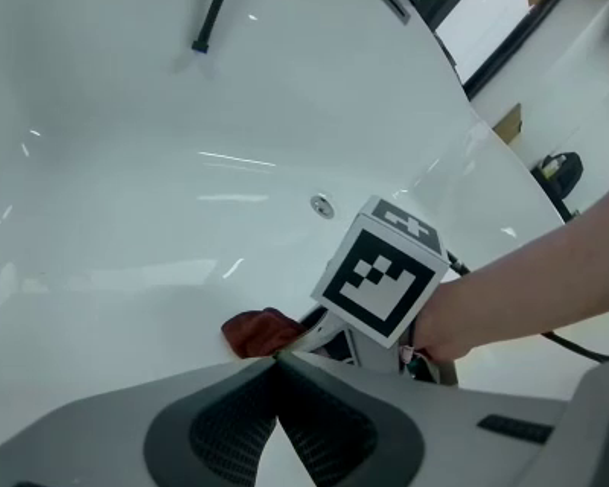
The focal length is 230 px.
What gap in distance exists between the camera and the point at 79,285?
165mm

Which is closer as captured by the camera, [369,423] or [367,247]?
[369,423]

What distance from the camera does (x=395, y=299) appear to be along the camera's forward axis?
140 millimetres

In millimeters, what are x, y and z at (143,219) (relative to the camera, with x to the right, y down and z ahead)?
(-201, -31, 247)

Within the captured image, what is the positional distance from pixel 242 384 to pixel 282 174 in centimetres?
44.5

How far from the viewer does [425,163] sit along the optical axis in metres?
0.836

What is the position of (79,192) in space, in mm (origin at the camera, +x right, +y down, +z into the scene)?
(-275, -67, 203)

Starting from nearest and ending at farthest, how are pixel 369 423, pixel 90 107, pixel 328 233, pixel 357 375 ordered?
pixel 369 423 → pixel 357 375 → pixel 90 107 → pixel 328 233

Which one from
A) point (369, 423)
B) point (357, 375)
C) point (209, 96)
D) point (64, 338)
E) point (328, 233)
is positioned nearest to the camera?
point (369, 423)

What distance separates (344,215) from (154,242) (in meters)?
0.410

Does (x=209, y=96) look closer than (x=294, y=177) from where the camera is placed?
Yes

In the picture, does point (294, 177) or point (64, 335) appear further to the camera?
point (294, 177)

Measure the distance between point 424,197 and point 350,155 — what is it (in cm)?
45.9

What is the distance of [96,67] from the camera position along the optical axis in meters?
0.175

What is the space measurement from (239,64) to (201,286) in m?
0.329

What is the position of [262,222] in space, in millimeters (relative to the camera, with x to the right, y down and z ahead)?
(-68, -34, 370)

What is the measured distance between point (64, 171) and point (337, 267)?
345mm

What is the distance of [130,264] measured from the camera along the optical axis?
0.213 metres

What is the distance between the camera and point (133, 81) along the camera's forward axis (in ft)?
0.716

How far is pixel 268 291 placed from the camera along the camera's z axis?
12.32 inches

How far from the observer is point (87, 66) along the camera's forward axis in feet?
0.543

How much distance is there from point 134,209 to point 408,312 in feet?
1.029

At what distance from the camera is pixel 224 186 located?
14.09 inches
